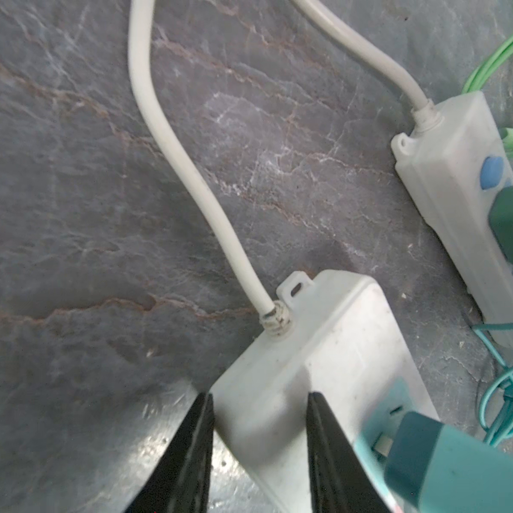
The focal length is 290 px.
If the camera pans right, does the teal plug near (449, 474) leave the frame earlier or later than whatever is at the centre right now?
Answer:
Later.
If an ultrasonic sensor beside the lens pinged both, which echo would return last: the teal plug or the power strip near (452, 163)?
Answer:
The power strip.
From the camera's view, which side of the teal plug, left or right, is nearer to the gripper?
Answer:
Left.
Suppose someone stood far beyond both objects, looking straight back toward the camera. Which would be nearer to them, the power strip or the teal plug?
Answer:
The power strip.
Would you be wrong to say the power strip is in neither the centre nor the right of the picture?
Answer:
Yes.
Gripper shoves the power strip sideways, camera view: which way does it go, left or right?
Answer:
Right.
